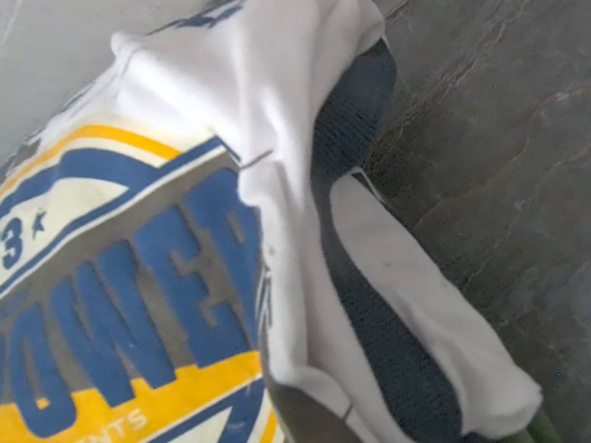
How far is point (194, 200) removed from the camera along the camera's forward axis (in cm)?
13.3

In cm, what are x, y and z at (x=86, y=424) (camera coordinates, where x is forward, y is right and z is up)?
(13.7, -5.0, -4.7)

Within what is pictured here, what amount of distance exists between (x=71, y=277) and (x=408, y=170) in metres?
0.12

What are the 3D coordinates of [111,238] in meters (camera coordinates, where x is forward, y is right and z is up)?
(0.145, -0.046, -0.005)

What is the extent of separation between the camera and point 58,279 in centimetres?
15.1

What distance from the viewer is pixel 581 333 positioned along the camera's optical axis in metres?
0.15

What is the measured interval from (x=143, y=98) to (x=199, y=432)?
0.08 meters

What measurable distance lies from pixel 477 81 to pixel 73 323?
0.512 ft

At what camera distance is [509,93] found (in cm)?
18.1

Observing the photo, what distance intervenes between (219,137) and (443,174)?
9.8 centimetres

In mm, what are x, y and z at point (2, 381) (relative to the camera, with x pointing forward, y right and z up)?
(155, -77, -41)

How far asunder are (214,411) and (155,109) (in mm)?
75

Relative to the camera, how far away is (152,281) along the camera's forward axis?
0.439 feet

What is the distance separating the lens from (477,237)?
0.582 feet

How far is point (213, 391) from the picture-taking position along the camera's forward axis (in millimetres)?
121

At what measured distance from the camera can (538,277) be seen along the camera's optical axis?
0.526 ft

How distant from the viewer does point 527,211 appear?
16.8 centimetres

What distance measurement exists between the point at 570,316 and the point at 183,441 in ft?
0.40
